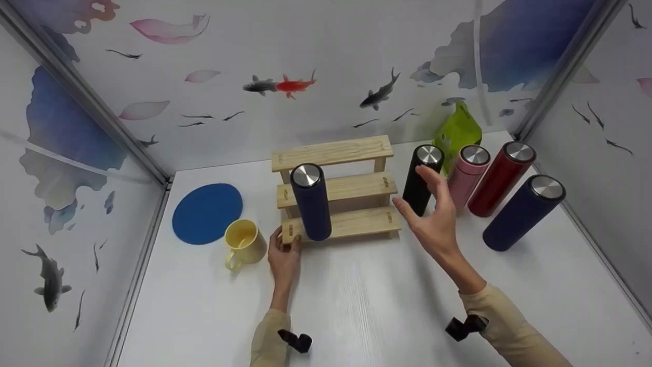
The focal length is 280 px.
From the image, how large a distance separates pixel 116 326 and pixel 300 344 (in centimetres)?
50.8

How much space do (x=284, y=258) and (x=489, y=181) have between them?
0.508 metres

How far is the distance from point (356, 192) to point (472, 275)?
31.6cm

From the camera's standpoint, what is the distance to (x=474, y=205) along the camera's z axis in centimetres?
74.0

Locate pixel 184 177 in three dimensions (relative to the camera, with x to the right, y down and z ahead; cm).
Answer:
(-46.5, -2.0, 89.9)

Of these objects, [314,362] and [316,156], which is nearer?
[314,362]

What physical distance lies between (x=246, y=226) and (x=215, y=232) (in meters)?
0.162

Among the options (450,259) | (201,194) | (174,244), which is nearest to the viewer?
(450,259)

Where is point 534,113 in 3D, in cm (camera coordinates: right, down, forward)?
(62.8, -21.0, 84.0)

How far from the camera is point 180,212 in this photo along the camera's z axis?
81.4 cm

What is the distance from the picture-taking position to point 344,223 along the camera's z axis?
2.295 feet

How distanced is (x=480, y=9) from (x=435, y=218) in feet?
1.658

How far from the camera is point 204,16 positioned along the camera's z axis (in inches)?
22.55

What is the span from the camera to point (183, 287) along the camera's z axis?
2.192ft

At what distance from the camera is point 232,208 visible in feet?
2.687

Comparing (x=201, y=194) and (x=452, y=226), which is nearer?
(x=452, y=226)

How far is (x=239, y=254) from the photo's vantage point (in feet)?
2.261

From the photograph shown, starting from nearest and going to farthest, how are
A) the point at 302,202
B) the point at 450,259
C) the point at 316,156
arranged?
1. the point at 450,259
2. the point at 302,202
3. the point at 316,156

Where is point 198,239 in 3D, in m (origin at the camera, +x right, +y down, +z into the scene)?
(-0.357, 0.157, 0.768)

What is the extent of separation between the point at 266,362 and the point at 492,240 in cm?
57.7

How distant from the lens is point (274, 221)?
0.778 m

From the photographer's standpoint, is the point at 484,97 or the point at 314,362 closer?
the point at 314,362

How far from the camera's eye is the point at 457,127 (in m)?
0.777
